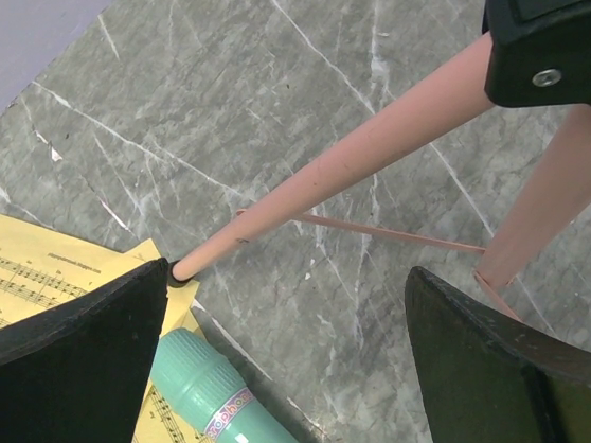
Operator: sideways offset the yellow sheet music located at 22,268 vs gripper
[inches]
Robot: Probably 8.6 inches to the left.
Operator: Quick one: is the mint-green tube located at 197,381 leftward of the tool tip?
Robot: yes
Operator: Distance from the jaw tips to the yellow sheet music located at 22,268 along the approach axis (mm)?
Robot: Around 113 millimeters to go.
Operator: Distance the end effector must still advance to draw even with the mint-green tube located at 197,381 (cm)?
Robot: Around 1.9 centimeters to go.
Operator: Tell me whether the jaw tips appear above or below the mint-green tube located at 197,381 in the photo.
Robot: In the photo, the jaw tips are above the mint-green tube located at 197,381.
